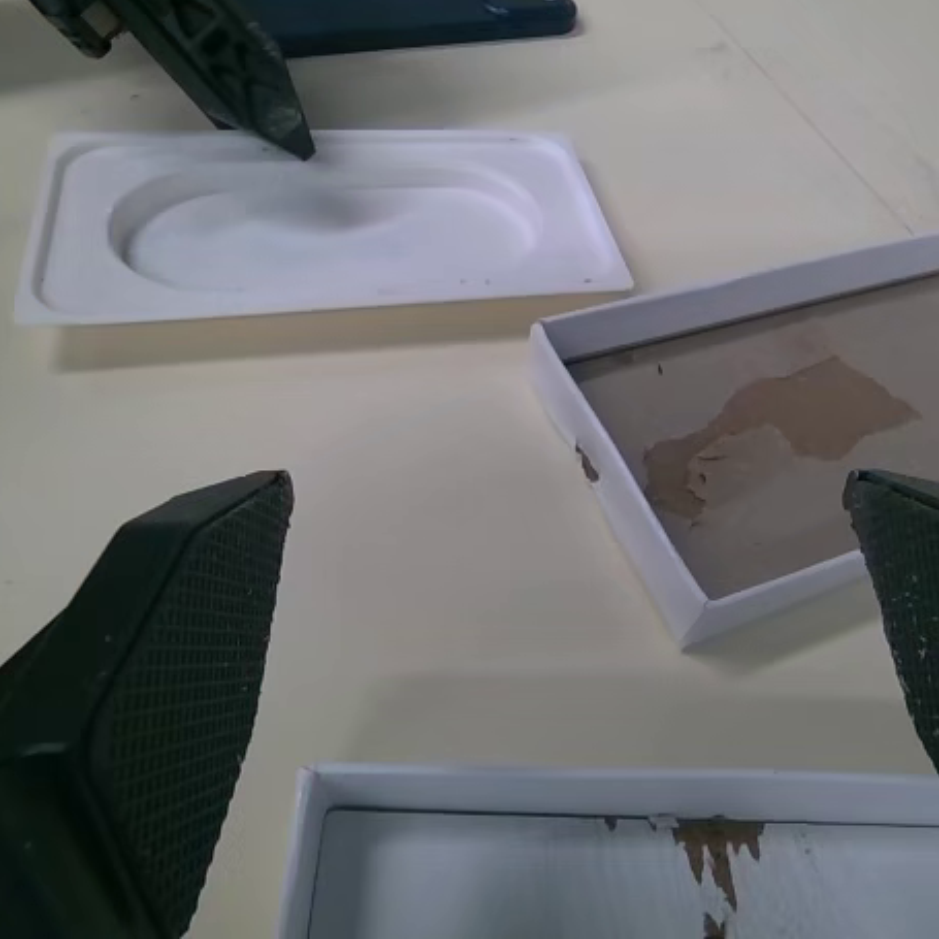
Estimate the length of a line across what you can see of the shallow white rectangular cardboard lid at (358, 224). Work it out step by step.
Real size ~ 18.4 cm
Edges: (32, 229), (604, 221)
Size in the image = sqrt((604 - 32)**2 + (229 - 221)**2) = 572 px
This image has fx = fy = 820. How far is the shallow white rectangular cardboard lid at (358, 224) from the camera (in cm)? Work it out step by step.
Depth = focal length * real size / size in the image = 820 * 18.4 / 572 = 26.4 cm
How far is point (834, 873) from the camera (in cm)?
16.7
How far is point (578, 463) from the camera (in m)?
0.229
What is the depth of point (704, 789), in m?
0.162
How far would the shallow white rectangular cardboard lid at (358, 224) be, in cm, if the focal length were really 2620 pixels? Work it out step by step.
Depth = focal length * real size / size in the image = 2620 * 18.4 / 572 = 84.3 cm
